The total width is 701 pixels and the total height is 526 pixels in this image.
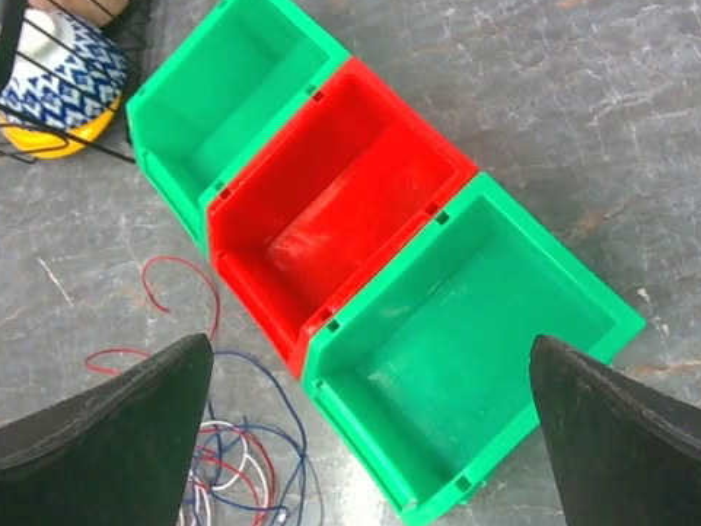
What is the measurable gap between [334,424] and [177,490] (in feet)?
0.81

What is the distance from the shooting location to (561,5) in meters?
0.41

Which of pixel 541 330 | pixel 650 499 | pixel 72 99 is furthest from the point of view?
pixel 72 99

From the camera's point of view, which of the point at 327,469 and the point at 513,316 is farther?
the point at 327,469

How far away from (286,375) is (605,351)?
0.23 meters

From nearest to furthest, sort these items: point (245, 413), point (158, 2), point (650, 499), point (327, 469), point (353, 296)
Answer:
point (650, 499) < point (353, 296) < point (327, 469) < point (245, 413) < point (158, 2)

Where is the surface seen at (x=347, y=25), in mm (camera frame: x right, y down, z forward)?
(-2, -197, 475)

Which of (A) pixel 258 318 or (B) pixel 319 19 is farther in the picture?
(B) pixel 319 19

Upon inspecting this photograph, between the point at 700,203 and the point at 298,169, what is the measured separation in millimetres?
263

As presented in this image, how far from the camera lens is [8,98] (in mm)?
474

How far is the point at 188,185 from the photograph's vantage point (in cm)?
46.4

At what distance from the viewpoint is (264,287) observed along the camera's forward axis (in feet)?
1.33

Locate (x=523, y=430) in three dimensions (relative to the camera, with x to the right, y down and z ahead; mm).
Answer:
(87, 84, 281)

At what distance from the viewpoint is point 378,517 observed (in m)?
0.38

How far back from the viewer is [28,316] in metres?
0.54

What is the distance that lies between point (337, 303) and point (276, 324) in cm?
6.9

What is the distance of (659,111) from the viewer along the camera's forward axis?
36.5 cm

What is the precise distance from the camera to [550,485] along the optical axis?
13.47 inches

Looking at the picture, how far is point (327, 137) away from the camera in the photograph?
39.8 cm

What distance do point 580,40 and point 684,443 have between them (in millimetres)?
387

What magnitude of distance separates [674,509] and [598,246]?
0.31 metres

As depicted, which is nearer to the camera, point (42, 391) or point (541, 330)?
point (541, 330)

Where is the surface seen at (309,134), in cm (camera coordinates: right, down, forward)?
(-2.7, -8.6, 38.4)
